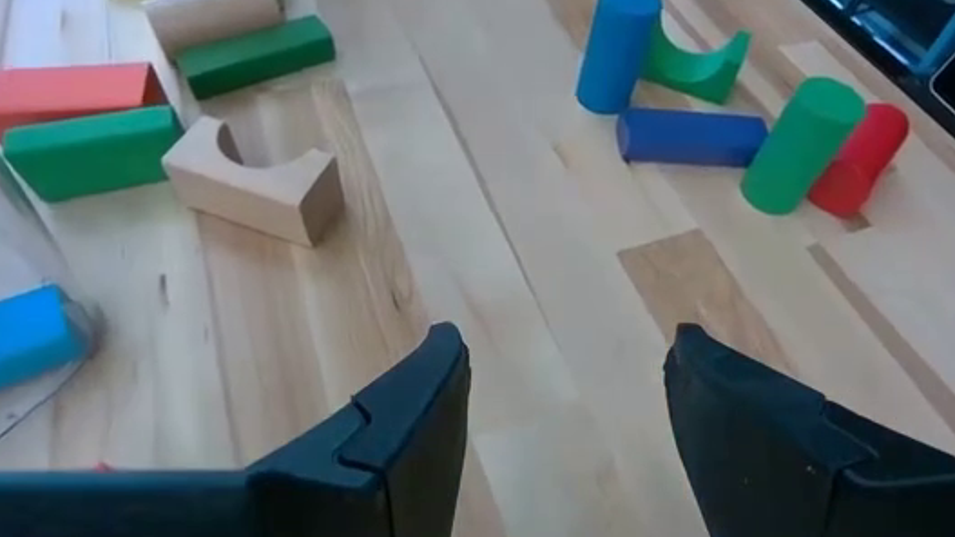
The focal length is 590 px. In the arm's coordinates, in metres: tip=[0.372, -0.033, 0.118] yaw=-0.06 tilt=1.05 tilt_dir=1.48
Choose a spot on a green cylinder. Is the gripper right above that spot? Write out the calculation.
Green cylinder: at (821, 115)
Spot straight below the gripper: (531, 526)
Gap right in the picture ~ 0.120 m
Gap up in the picture ~ 0.142 m
Picture right, in the arm's axes = (cos(yaw), sin(yaw)) = (cos(-0.06), sin(-0.06)) = (0.998, -0.060)
Picture up, in the arm's axes = (-sin(yaw), cos(yaw)) = (0.060, 0.998)
Move = gap right * picture right + gap up * picture up = 0.120 * (0.998, -0.060) + 0.142 * (0.060, 0.998) = (0.128, 0.135) m
Goal = tip + move = (0.372, -0.033) + (0.128, 0.135) = (0.500, 0.102) m
Length of the move = sqrt(0.128**2 + 0.135**2) = 0.186 m
Lined up (within 0.02 m)? 0.186 >= 0.02, so no
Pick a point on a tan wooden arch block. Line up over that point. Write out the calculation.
Tan wooden arch block: at (281, 200)
Spot straight below the gripper: (531, 526)
Gap right in the picture ~ -0.095 m
Gap up in the picture ~ 0.103 m
Picture right, in the arm's axes = (cos(yaw), sin(yaw)) = (cos(-0.06), sin(-0.06)) = (0.998, -0.060)
Picture up, in the arm's axes = (-sin(yaw), cos(yaw)) = (0.060, 0.998)
Move = gap right * picture right + gap up * picture up = -0.095 * (0.998, -0.060) + 0.103 * (0.060, 0.998) = (-0.089, 0.108) m
Goal = tip + move = (0.372, -0.033) + (-0.089, 0.108) = (0.283, 0.075) m
Length of the move = sqrt((-0.089)**2 + 0.108**2) = 0.140 m
Lined up to begin with (within 0.02 m)? 0.140 >= 0.02, so no
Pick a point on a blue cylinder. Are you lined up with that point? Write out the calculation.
Blue cylinder: at (627, 9)
Spot straight below the gripper: (531, 526)
Gap right in the picture ~ 0.045 m
Gap up in the picture ~ 0.201 m
Picture right, in the arm's axes = (cos(yaw), sin(yaw)) = (cos(-0.06), sin(-0.06)) = (0.998, -0.060)
Picture up, in the arm's axes = (-sin(yaw), cos(yaw)) = (0.060, 0.998)
Move = gap right * picture right + gap up * picture up = 0.045 * (0.998, -0.060) + 0.201 * (0.060, 0.998) = (0.057, 0.198) m
Goal = tip + move = (0.372, -0.033) + (0.057, 0.198) = (0.429, 0.165) m
Length of the move = sqrt(0.057**2 + 0.198**2) = 0.206 m
Lined up (within 0.02 m)? 0.206 >= 0.02, so no
